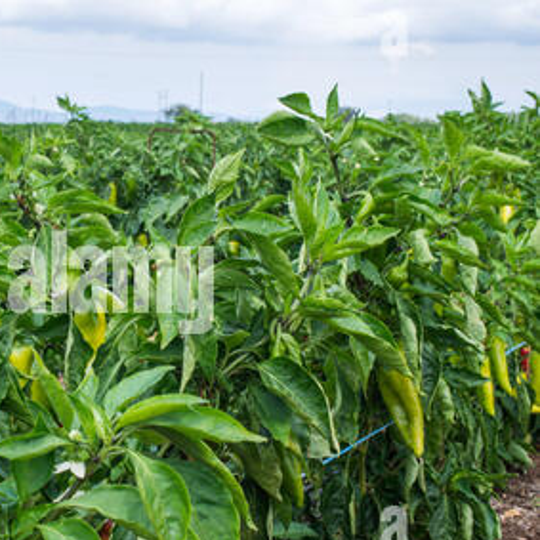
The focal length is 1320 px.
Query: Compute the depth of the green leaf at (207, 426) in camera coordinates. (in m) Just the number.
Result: 0.973
